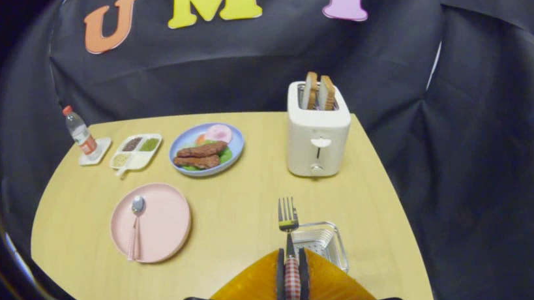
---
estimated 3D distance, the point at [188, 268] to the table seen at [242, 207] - 0.185 m
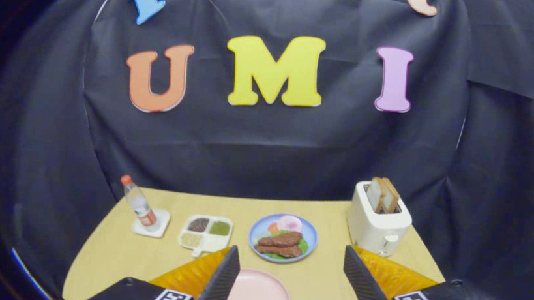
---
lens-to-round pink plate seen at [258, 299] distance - 0.373 m
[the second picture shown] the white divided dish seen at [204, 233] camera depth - 0.591 m
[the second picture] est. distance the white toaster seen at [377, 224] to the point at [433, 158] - 0.670 m
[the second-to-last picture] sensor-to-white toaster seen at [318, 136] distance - 0.390 m
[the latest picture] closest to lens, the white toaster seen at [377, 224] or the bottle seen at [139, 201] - The white toaster
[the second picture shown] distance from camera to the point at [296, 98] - 0.771 m
